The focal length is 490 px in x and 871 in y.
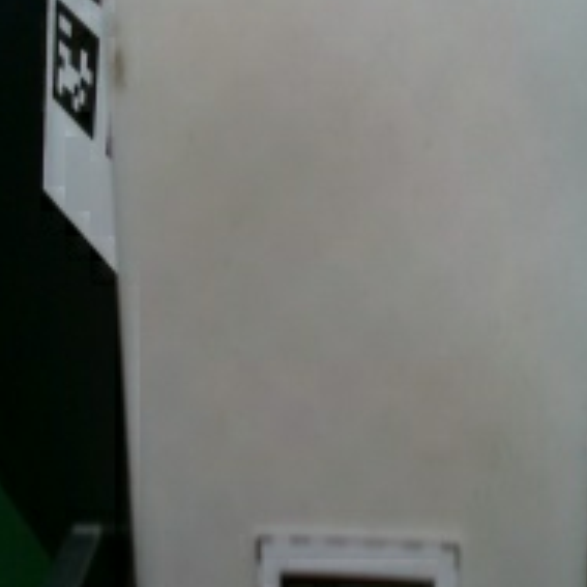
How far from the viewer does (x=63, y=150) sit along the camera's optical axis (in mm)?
422

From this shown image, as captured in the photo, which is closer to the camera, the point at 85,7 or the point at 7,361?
the point at 85,7

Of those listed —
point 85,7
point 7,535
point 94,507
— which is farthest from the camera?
point 7,535

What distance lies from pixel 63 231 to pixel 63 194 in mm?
20

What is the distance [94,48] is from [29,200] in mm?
129

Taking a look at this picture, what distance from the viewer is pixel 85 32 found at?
38.5cm

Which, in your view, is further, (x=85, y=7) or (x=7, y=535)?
(x=7, y=535)

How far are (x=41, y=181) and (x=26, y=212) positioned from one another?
3.4 cm

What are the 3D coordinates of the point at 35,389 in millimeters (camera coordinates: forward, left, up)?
(510, 259, -55)

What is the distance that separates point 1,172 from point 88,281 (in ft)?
0.378

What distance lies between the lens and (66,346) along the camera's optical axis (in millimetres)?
470

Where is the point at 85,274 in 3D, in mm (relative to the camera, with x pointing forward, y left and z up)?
(438, 180, 9)

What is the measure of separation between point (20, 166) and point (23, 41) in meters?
0.067

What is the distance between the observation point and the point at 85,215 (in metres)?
0.423

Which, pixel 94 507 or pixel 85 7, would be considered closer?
pixel 85 7

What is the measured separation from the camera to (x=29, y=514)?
564mm

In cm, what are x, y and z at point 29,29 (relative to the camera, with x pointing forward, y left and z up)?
(41.6, 21.5, 12.1)

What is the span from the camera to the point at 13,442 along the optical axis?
551mm

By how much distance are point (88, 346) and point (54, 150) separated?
99mm

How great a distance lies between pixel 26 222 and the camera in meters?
0.467

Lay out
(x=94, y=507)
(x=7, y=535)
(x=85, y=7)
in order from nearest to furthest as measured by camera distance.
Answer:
(x=85, y=7) → (x=94, y=507) → (x=7, y=535)

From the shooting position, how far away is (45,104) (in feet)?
1.389

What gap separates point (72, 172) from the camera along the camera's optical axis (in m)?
0.421
